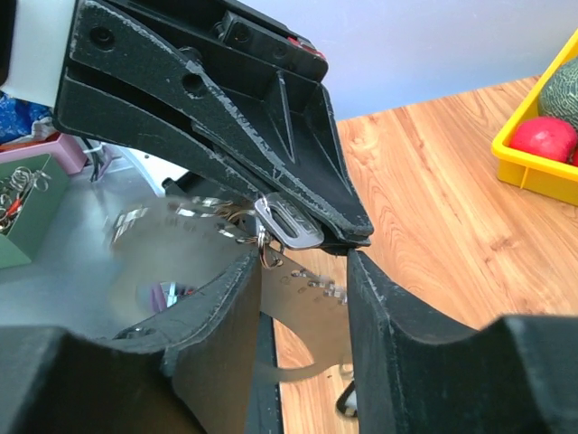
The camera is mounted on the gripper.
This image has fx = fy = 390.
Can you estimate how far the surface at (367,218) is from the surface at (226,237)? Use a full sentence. Taking depth into account, the surface at (226,237) and the surface at (367,218) are 59 millimetres apart.
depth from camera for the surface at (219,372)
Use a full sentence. In camera coordinates, the surface at (219,372) has a depth of 81 millimetres.
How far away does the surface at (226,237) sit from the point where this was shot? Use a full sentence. The range from the camera to the surface at (226,237) is 162 millimetres.
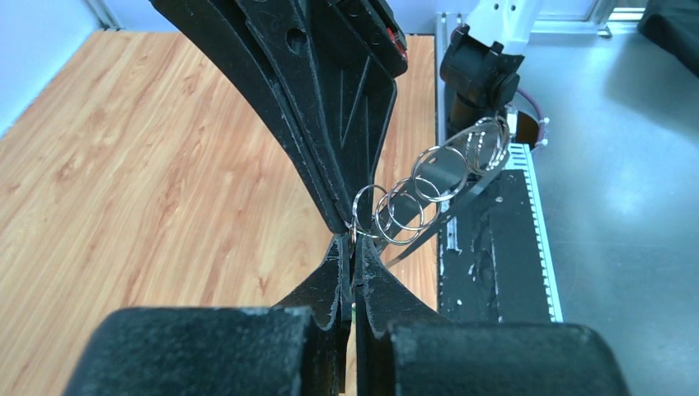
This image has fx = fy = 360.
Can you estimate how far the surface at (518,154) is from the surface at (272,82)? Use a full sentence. Taking depth into account, the surface at (272,82) and the surface at (518,154) are 448 millimetres apart.
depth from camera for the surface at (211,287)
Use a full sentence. In camera coordinates, the surface at (211,287) has a depth of 423 millimetres.
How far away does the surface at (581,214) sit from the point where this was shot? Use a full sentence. The range from the camera to the surface at (581,214) is 447 millimetres.
